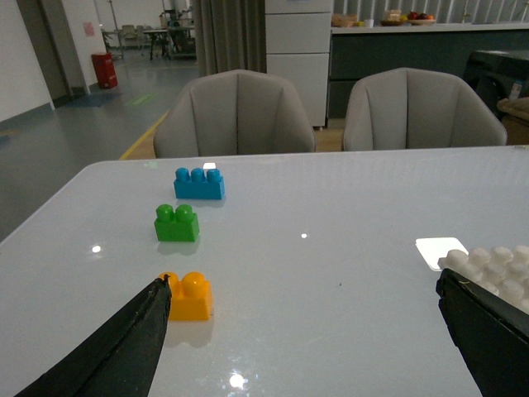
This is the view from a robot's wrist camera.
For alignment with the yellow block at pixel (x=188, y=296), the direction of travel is left.
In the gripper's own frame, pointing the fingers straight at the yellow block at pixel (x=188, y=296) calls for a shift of 3.8 in left and 8.5 in down.
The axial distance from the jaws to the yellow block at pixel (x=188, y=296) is 7.9 in.
